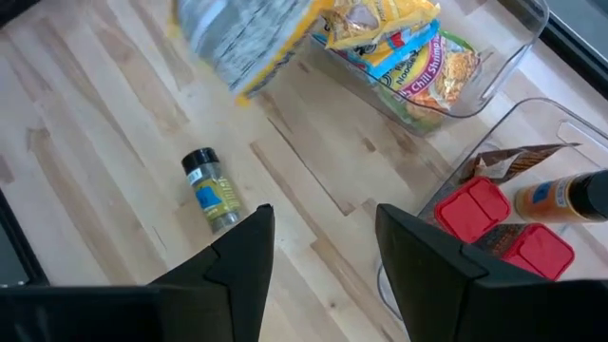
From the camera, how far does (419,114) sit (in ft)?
1.21

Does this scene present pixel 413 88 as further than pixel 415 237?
Yes

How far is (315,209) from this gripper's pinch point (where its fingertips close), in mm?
289

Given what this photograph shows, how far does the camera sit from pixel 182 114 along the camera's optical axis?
0.44 m

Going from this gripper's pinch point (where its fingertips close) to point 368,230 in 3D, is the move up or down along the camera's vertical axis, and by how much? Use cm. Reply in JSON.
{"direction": "down", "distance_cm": 5.6}

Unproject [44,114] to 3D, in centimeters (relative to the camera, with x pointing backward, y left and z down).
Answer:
(-45.4, 38.3, -8.3)

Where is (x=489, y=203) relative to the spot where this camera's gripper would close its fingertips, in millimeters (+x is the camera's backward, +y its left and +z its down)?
(-189, -172, 14)

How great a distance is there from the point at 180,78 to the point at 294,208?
0.829ft

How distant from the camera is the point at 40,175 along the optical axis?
43.5 centimetres

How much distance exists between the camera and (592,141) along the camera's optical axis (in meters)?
0.38

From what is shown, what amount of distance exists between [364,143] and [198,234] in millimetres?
248

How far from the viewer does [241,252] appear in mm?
72

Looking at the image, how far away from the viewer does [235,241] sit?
77mm

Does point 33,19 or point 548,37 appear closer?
point 548,37

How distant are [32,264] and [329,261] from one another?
39.5 cm

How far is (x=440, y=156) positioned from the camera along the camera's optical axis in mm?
396

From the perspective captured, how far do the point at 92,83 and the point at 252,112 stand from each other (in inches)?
9.91

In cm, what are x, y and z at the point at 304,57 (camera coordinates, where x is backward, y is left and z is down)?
(-43.8, -0.3, -16.1)

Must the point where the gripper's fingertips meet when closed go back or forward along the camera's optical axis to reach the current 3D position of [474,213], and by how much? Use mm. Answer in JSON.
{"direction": "forward", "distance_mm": 189}

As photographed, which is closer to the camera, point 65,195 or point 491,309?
point 491,309

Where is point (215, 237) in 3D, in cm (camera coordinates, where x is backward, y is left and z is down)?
(-39.9, 11.2, 8.6)

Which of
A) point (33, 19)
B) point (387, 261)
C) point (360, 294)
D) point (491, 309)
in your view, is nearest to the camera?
point (491, 309)

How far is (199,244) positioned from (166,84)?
9.31 inches

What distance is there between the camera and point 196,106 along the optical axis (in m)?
0.44

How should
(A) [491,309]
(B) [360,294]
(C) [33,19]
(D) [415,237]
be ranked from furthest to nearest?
(C) [33,19] → (B) [360,294] → (D) [415,237] → (A) [491,309]

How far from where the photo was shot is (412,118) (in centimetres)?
37.5

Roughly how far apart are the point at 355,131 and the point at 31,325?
1.299 ft
